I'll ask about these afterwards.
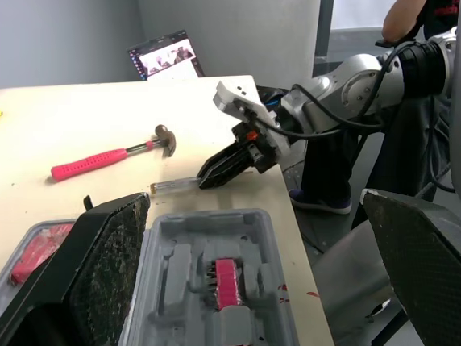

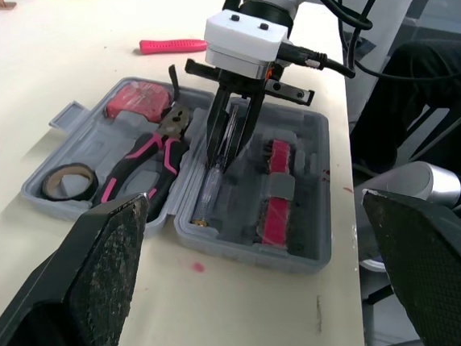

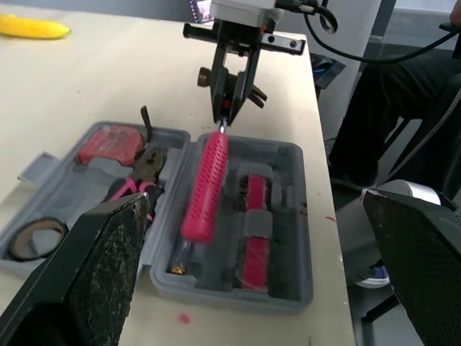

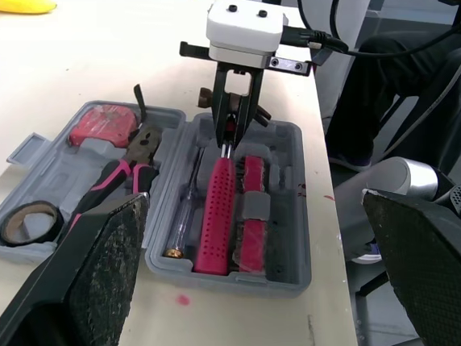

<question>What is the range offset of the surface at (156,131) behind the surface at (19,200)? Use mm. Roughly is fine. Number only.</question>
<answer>75</answer>
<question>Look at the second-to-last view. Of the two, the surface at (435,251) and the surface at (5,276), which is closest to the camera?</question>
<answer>surface at (435,251)</answer>
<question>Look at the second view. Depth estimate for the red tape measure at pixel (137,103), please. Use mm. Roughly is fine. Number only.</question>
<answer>336</answer>
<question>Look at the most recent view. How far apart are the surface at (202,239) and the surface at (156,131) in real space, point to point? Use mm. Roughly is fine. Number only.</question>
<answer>142</answer>
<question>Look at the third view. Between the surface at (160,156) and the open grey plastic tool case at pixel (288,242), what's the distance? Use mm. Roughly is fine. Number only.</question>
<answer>159</answer>
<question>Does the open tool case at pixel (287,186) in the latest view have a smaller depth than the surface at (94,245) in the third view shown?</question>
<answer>No</answer>
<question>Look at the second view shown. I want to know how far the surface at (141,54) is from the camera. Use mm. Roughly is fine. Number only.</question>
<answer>452</answer>
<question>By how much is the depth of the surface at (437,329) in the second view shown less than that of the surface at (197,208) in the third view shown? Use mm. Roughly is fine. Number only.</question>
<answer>177</answer>
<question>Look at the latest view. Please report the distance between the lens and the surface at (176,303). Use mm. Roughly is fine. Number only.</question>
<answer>216</answer>
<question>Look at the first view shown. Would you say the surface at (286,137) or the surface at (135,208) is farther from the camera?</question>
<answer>surface at (286,137)</answer>
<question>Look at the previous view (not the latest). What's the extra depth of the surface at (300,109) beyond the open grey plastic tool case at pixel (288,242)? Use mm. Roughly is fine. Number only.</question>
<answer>191</answer>
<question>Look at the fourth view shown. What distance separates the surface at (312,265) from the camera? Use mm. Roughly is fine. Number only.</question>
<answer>246</answer>
